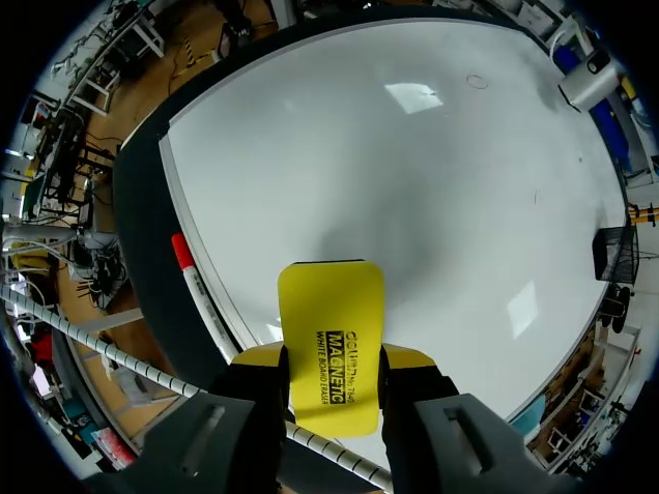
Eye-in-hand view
Q1. What's the straight distance from the spot at <306, 98> over to the eraser @ <332, 328>?
A1. 20.5 cm

Q2. Could you estimate how far the eraser @ <332, 328> is from the camera?
A2. Its depth is about 9.0 cm.

Q3. Give me the depth of the spot at <306, 98>.
A3. I'd estimate 18.0 cm.

Q4. How much depth separates the spot at <380, 272> from the spot at <492, 184>?
A4. Roughly 7.2 cm.

Q5. Does the gap between the lens and the spot at <488, 106> exceed 31 cm? Answer yes or no.
A5. No.

